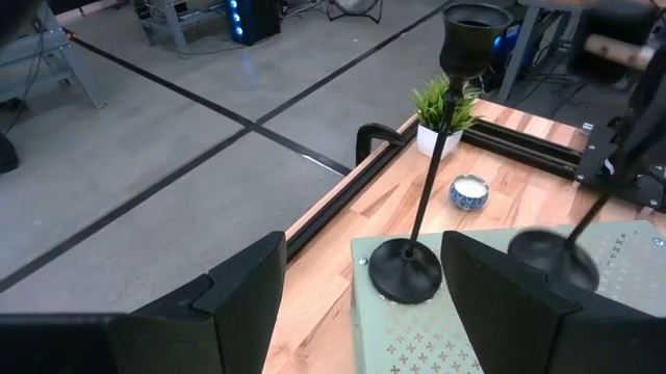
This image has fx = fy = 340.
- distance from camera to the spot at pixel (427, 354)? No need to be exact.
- 28 cm
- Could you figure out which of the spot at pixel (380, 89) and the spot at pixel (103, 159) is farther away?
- The spot at pixel (380, 89)
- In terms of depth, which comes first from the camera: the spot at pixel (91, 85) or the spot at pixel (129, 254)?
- The spot at pixel (129, 254)
